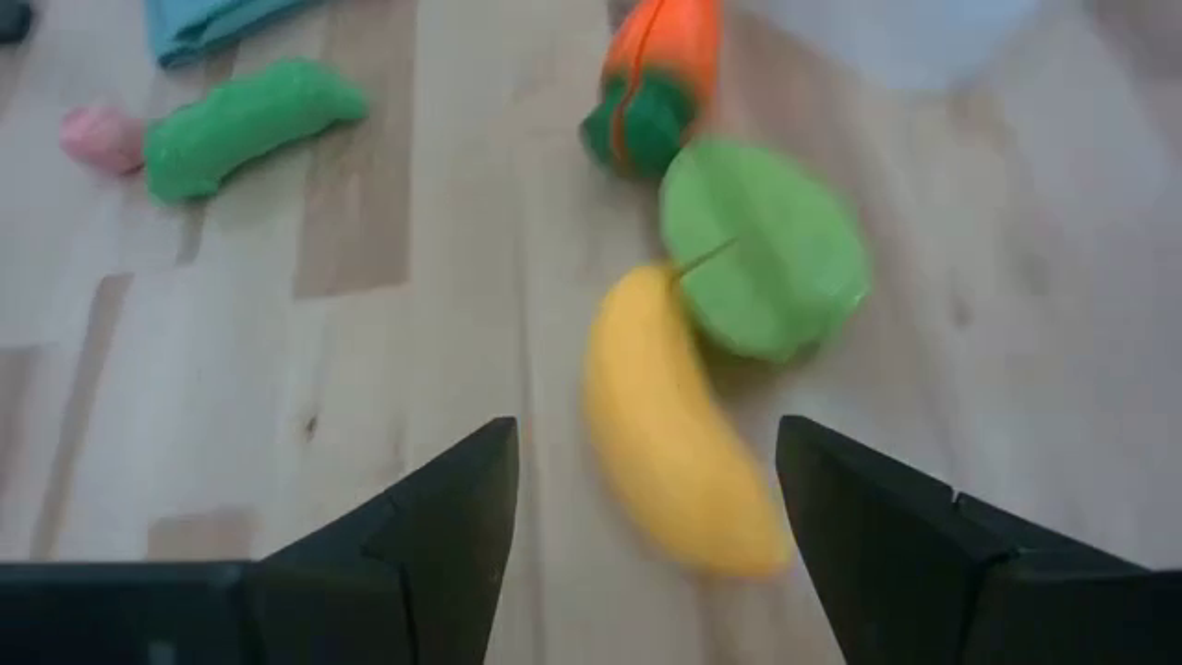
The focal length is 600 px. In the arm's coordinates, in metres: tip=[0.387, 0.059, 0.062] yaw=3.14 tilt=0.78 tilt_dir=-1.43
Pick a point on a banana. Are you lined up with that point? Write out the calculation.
Banana: pixel (675, 444)
Spot straight below the gripper: (662, 482)
Offset right in the picture ≈ 0.004 m
Offset up in the picture ≈ 0.009 m
Picture right, in the arm's axes = (cos(yaw), sin(yaw)) = (cos(3.14), sin(3.14)) = (-1.000, 0.002)
Picture up, in the arm's axes = (-sin(yaw), cos(yaw)) = (-0.002, -1.000)
Move = offset right × picture right + offset up × picture up = 0.004 × (-1.000, 0.002) + 0.009 × (-0.002, -1.000) = (-0.004, -0.009) m
Target = tip + move = (0.387, 0.059) + (-0.004, -0.009) = (0.383, 0.050) m
Distance to move = √((-0.004)² + (-0.009)²) = 0.010 m
Lined up (within 0.02 m)? 0.010 < 0.02, so yes
